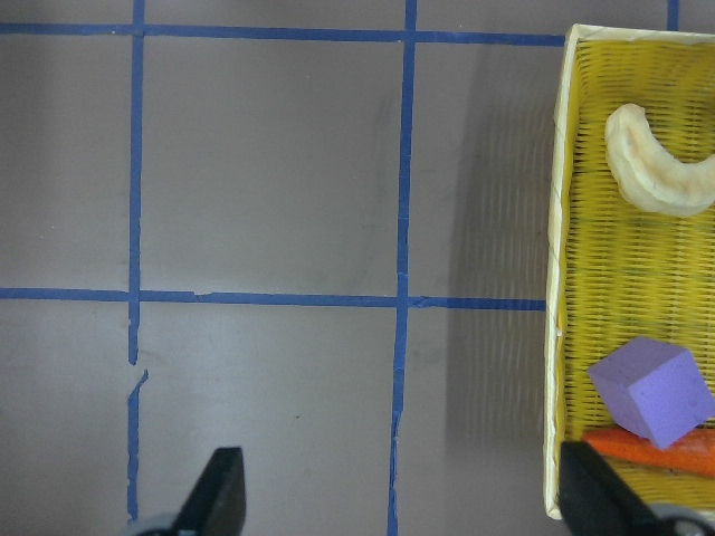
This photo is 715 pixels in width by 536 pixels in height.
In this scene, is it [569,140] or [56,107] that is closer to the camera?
[569,140]

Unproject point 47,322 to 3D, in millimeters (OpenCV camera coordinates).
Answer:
(-285, 48, 473)

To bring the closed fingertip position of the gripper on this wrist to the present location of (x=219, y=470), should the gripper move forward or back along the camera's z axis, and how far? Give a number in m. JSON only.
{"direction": "back", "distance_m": 0.030}

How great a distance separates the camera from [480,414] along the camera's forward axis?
1.564 feet

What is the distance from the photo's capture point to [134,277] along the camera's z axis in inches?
18.53

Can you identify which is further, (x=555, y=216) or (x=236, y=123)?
(x=236, y=123)

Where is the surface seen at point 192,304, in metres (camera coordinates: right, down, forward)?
(-0.151, 0.031, 0.472)

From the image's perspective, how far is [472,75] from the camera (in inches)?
18.16

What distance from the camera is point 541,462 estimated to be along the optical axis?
479 mm

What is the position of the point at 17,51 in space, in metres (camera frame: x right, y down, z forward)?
(-0.305, -0.195, 0.460)

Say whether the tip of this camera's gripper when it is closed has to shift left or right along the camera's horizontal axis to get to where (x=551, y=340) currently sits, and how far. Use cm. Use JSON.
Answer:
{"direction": "right", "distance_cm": 13.7}

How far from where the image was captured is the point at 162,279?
1.545ft

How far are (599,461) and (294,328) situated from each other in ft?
1.188

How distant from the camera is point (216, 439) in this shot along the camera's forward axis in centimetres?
47.8

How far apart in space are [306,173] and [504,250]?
0.191 m

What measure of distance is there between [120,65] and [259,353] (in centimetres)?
28.6

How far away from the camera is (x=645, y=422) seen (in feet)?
1.321

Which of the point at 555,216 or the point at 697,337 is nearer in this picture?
the point at 555,216

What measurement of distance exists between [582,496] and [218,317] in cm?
38.9

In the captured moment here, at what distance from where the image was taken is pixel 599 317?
463 millimetres

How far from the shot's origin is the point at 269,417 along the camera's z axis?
47.7 centimetres

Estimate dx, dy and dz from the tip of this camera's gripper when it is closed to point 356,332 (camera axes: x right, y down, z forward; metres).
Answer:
(-0.014, -0.001, 0.313)

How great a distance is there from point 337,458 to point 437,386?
0.113m

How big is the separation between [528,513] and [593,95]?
383mm

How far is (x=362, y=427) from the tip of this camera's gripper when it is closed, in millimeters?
329
